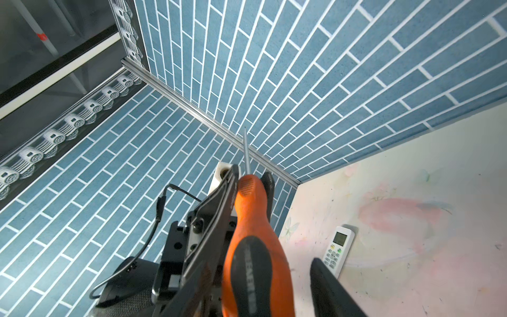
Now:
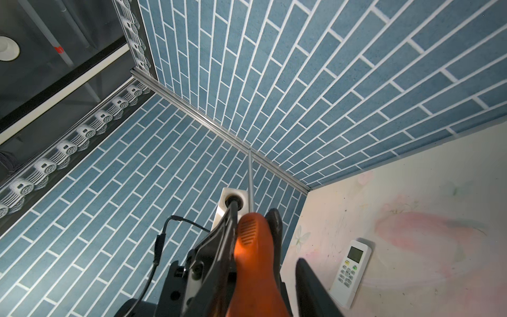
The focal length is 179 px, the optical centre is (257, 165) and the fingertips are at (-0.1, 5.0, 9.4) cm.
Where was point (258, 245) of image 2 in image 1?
[256, 195]
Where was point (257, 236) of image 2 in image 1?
[254, 189]
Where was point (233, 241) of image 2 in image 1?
[234, 194]
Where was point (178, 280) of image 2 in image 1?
[180, 234]
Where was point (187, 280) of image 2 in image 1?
[188, 234]
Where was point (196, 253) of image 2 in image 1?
[196, 212]
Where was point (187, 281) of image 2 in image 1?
[189, 234]
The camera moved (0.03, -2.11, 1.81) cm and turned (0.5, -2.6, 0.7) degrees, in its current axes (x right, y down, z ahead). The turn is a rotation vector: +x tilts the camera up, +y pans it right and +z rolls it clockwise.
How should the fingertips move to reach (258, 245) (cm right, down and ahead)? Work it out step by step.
In image 1: (256, 195)
Lens distortion: small
With the camera's turn undone = (256, 195) rotated by (-0.5, 2.6, -0.7) degrees = (265, 197)
Parallax in y = 197 - 245 = -48 px
Pixels from centre = 197 - 165 = 32 px
Depth = (focal length · move down - pixels from centre · move ahead) / parallax = (179 · (-2.11) - 32 · 1.81) / (-48) = (-377.69 - 57.92) / (-48) = -435.61 / (-48) = 9.1 cm
Right of the camera ≈ 0.1 cm
Down from the camera ≈ 3.7 cm
Offset = (right, down, depth) - fingertips = (0.1, 3.7, 9.1) - (-0.1, 5.0, 9.4) = (0.2, -1.3, -0.3) cm
Would the fingertips close on that exact spot? maybe
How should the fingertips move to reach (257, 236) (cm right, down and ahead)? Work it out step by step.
In image 1: (254, 189)
Lens distortion: small
With the camera's turn undone = (254, 189) rotated by (-0.5, 2.6, -0.7) degrees = (262, 191)
Parallax in y = 191 - 236 = -45 px
Pixels from centre = 191 - 165 = 26 px
Depth = (focal length · move down - pixels from centre · move ahead) / parallax = (179 · (-2.11) - 26 · 1.81) / (-45) = (-377.69 - 47.06) / (-45) = -424.75 / (-45) = 9.4 cm
Right of the camera ≈ 0.0 cm
Down from the camera ≈ 3.5 cm
Offset = (right, down, depth) - fingertips = (0.0, 3.5, 9.4) - (-0.1, 5.0, 9.4) = (0.1, -1.5, 0.0) cm
Would the fingertips close on that exact spot? maybe
